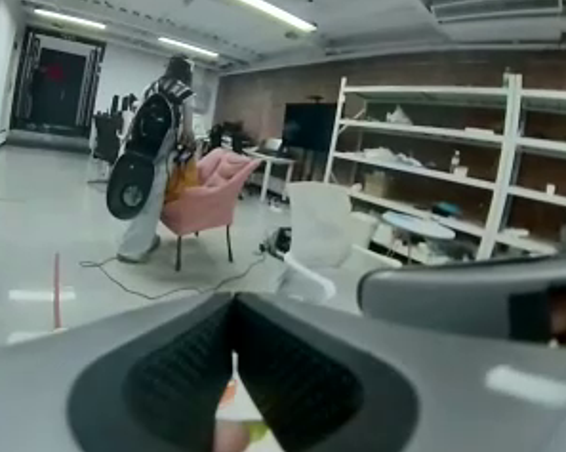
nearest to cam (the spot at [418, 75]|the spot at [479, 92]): The spot at [479, 92].
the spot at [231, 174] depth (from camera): 2.3 meters.
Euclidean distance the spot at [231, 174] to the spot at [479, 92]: 2.4 meters.
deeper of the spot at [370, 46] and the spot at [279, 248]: The spot at [370, 46].
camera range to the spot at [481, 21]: 2.2 meters.
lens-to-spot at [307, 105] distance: 4.2 meters.
